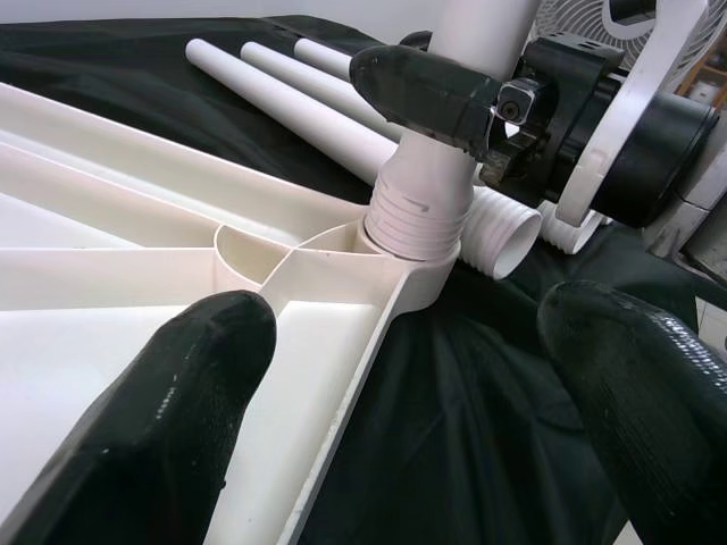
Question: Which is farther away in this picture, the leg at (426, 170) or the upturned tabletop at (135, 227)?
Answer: upturned tabletop

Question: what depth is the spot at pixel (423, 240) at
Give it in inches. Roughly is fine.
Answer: 9

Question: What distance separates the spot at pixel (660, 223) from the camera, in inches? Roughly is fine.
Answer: 6

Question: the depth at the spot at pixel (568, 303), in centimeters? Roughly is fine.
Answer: 9

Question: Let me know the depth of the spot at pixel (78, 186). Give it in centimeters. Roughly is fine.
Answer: 25

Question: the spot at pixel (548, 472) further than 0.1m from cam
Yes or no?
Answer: yes

